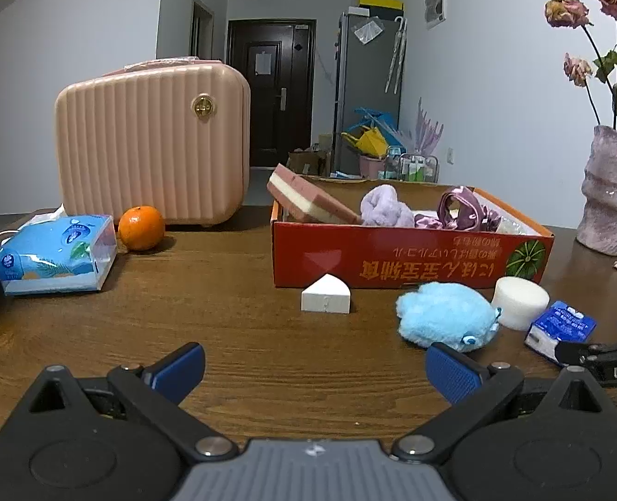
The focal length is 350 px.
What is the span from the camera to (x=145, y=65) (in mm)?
456

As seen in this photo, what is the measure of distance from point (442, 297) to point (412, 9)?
2.949 meters

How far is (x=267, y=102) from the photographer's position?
446.0 centimetres

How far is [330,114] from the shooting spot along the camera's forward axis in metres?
4.560

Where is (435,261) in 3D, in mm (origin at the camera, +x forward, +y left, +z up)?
(344, -132, -11)

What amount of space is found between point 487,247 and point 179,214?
406 millimetres

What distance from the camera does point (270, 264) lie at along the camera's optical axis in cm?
40.3

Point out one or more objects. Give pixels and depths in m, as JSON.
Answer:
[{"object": "blue tissue pack", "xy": [562, 327], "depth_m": 0.248}, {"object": "blue plush toy", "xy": [446, 316], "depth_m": 0.256}, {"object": "white round sponge", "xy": [520, 303], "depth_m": 0.281}, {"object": "red cardboard box", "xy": [411, 259], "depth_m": 0.341}, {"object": "white wedge sponge", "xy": [326, 297], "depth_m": 0.310}, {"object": "pink hard case", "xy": [152, 145], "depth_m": 0.432}]

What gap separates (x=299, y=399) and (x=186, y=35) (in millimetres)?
3546

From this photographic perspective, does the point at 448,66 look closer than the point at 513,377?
No

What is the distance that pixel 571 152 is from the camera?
2.711ft

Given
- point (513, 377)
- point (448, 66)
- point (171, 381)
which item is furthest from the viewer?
point (448, 66)

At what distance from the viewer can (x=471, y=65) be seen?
145.5cm

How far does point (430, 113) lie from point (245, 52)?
10.496 feet

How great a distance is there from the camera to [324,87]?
4.398 metres

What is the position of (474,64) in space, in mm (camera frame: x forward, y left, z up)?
(1424, -831, 949)

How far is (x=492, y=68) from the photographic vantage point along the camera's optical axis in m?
1.266

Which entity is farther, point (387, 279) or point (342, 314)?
point (387, 279)
